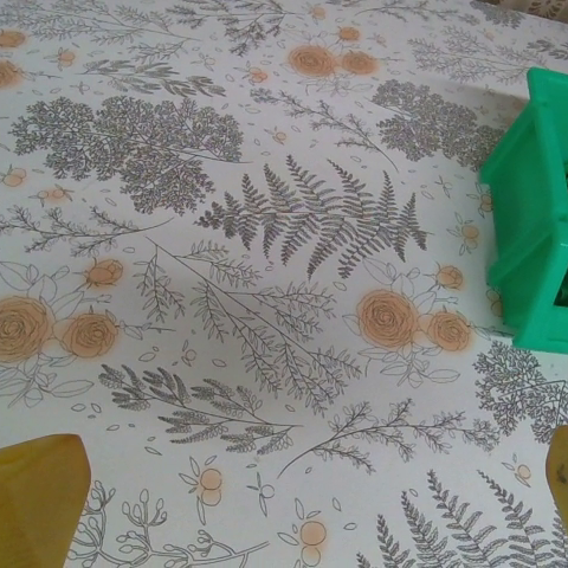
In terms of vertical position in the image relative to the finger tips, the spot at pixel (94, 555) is further down.
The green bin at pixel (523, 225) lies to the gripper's right.
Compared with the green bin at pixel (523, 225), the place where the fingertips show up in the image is lower.
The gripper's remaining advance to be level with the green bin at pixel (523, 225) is 22 cm.
